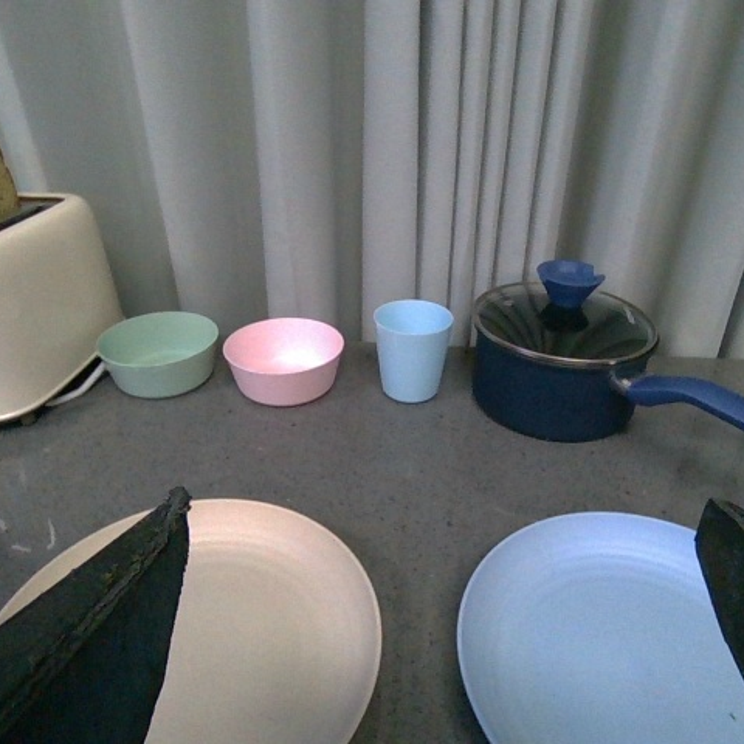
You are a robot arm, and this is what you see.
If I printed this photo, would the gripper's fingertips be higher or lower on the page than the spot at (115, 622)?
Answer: higher
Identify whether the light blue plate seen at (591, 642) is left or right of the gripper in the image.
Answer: right
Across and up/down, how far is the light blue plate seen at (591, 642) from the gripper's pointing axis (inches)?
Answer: right by 5 in, then down by 10 in
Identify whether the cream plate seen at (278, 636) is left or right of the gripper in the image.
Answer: left
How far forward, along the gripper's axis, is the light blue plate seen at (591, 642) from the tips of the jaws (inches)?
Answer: 7 in
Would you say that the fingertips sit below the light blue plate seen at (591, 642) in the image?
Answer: no
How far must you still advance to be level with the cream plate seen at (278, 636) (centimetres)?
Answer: 16 cm
